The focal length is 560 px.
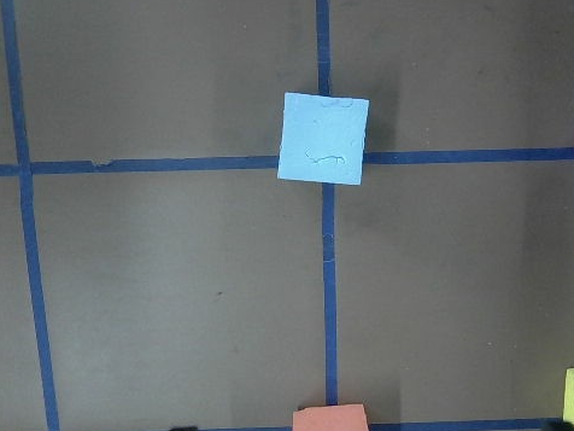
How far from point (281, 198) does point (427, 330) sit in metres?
0.169

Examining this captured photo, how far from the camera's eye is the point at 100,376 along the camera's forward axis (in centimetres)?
49.4

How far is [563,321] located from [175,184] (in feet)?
1.149

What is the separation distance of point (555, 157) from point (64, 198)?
0.403 meters

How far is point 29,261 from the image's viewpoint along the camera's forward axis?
482 millimetres

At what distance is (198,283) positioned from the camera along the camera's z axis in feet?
1.570

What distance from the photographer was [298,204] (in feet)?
1.524

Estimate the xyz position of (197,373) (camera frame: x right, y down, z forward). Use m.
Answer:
(-0.078, 0.138, 0.491)

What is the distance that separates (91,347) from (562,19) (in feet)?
1.548

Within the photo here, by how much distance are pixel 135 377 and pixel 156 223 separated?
0.137 m

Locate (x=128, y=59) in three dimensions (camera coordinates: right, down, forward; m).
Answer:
(-0.124, -0.122, 0.454)

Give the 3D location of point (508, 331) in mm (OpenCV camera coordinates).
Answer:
(191, 100, 471)

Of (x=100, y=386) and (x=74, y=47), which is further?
(x=100, y=386)

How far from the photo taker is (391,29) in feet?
1.445

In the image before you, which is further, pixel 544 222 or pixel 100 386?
pixel 100 386

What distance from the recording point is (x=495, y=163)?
0.451m

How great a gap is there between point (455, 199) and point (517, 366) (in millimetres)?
159

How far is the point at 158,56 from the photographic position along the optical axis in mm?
453

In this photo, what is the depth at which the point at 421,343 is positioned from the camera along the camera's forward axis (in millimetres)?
477

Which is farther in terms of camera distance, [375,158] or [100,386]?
[100,386]

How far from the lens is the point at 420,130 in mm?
451
